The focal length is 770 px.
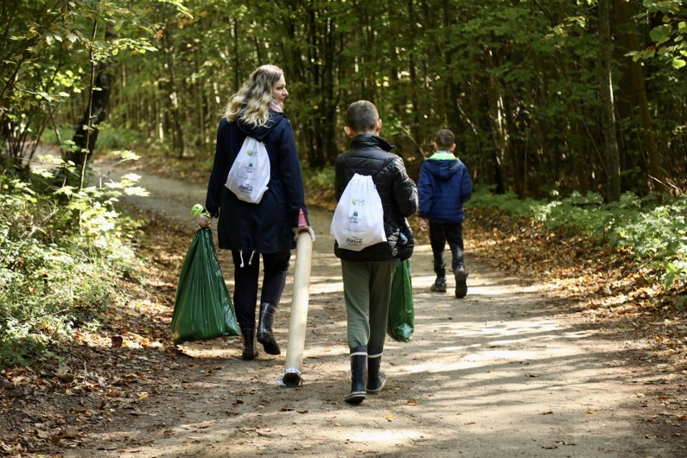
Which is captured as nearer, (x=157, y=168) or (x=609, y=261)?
(x=609, y=261)

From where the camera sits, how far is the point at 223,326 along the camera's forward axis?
20.8 ft

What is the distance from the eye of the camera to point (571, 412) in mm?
5082

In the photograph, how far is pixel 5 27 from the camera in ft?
27.0

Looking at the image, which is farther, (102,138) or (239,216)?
(102,138)

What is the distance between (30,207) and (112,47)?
2195mm

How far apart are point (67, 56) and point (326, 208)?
1025 centimetres

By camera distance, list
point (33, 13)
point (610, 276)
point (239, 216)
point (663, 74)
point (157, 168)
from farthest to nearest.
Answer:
point (157, 168)
point (663, 74)
point (610, 276)
point (33, 13)
point (239, 216)

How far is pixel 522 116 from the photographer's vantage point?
17969mm

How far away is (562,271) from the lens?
1075 cm

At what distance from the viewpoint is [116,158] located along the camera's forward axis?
36094mm

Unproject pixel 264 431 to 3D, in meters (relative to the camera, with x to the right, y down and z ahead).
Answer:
(-0.48, 1.24, 4.74)

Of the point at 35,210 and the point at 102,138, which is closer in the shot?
the point at 35,210

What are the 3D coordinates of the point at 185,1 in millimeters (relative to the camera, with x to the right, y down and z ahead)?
(-1986, -2855, 9680)

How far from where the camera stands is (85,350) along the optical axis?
6.26m

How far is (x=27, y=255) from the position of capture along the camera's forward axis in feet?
24.3

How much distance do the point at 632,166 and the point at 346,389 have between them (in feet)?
37.9

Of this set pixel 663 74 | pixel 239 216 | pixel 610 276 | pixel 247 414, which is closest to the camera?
pixel 247 414

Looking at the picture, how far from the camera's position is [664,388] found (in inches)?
223

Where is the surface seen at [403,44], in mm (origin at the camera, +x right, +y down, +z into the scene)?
(1601, -4910, 20578)

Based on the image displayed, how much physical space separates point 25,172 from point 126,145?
101ft

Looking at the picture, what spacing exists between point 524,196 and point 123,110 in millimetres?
32005

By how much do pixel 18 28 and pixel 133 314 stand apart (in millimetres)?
3290
